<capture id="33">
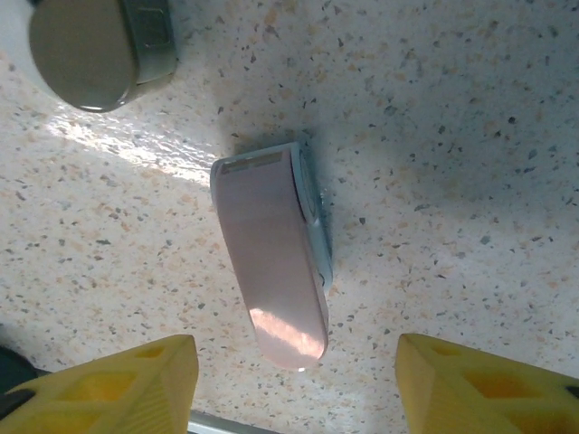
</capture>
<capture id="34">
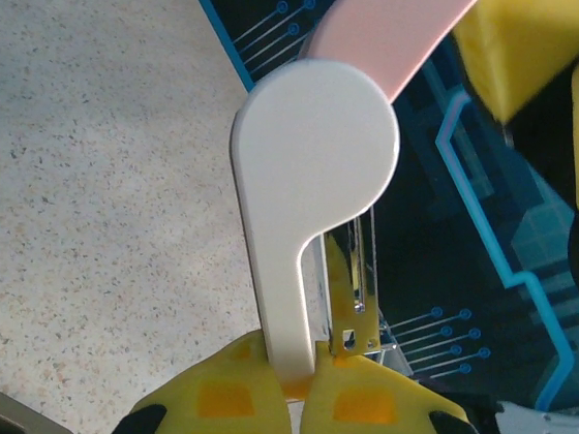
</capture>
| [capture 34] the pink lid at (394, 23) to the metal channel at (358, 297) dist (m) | 0.05 |
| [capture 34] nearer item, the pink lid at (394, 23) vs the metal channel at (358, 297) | pink lid |
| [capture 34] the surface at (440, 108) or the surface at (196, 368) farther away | surface at (440, 108) |
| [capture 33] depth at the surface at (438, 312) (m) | 0.15 |
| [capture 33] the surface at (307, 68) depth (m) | 0.11 |
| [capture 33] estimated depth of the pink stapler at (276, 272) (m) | 0.10 |
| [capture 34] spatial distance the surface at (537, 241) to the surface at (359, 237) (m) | 0.61 |
